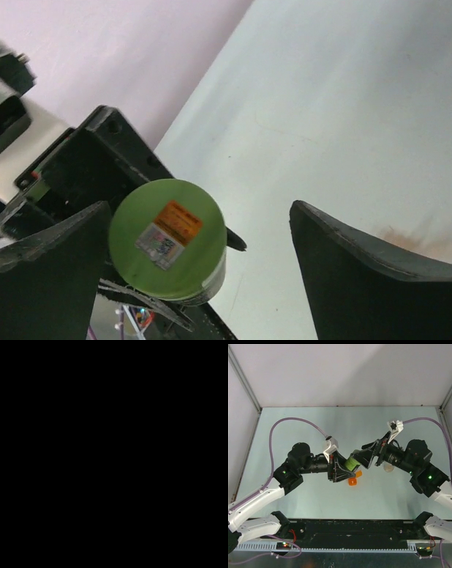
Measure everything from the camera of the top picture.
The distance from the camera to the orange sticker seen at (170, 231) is 0.13 m.
